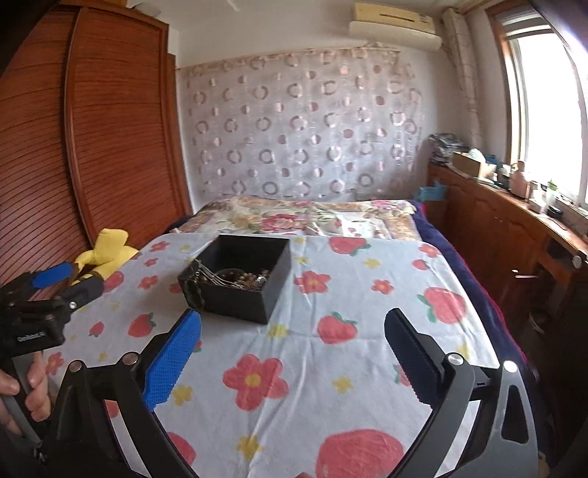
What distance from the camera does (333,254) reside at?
0.414 metres

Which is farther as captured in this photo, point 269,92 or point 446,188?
point 269,92

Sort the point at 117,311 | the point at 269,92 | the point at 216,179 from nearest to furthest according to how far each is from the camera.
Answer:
the point at 117,311, the point at 269,92, the point at 216,179

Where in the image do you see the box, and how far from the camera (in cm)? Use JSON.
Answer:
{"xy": [239, 294], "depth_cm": 25.8}

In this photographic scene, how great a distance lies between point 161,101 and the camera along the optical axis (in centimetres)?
96.3

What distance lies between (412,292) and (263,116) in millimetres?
2050

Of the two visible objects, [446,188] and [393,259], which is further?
[446,188]

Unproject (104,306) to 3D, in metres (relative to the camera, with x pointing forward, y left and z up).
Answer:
(0.297, 0.346, -0.107)

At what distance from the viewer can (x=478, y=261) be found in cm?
115.1

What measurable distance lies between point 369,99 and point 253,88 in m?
1.062

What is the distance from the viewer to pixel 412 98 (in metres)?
1.548

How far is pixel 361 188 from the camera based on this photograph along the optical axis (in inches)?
81.78

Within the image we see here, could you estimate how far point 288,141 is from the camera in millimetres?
1939

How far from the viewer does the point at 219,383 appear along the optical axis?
20.1 cm

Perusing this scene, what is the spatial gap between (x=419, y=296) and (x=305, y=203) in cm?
124.0

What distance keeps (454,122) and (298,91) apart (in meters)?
1.574

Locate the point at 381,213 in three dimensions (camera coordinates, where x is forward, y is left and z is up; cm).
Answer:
(124.7, -51.9, 20.5)

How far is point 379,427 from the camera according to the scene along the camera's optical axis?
0.482 feet
